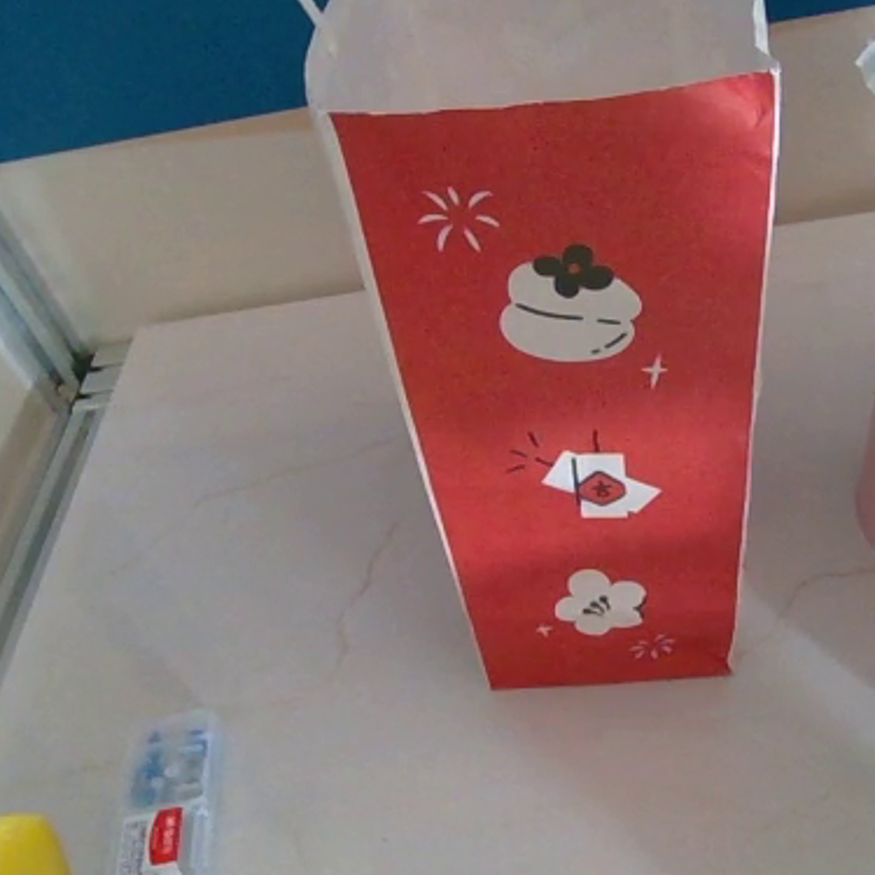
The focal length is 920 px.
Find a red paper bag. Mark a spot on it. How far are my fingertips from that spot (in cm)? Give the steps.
Where the fingertips would meet: pixel (525, 860), depth ≈ 9.4 cm
Red paper bag: pixel (551, 129), depth ≈ 21.7 cm
Forward = object depth − fingertip depth = 21.7 − 9.4 = 12.3 cm
Right of the fingertips ≈ 0.8 cm
Down from the fingertips ≈ -12.8 cm
Distance = √(forward² + right² + down²) = √(12.3² + 0.8² + (-12.8)²) = 17.8 cm
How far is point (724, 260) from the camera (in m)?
0.245
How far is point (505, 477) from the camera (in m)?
0.313
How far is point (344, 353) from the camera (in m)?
0.598
